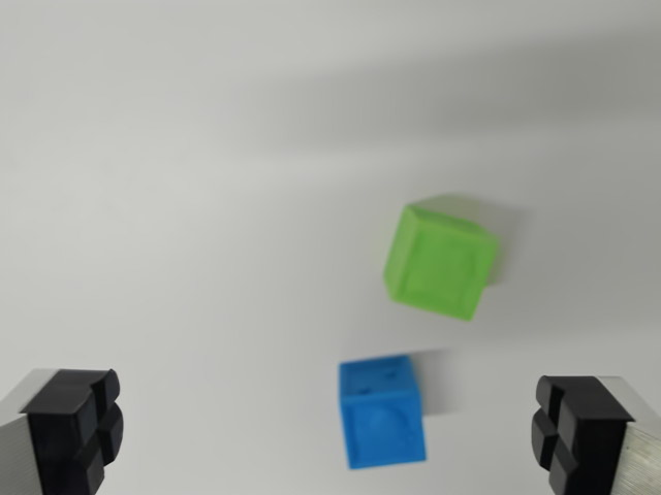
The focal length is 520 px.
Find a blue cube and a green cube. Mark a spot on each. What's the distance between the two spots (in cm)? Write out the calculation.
Blue cube: at (379, 394), depth: about 35.0 cm
Green cube: at (441, 257), depth: about 32.9 cm
Gap across the image: about 10.0 cm
Depth gap = 35.0 - 32.9 = 2.1 cm
Distance = sqrt(gap across the image^2 + depth gap^2) = sqrt(10.0^2 + 2.1^2) = 10.2 cm
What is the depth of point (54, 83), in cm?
35.2
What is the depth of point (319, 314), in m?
0.389
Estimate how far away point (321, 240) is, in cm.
37.7
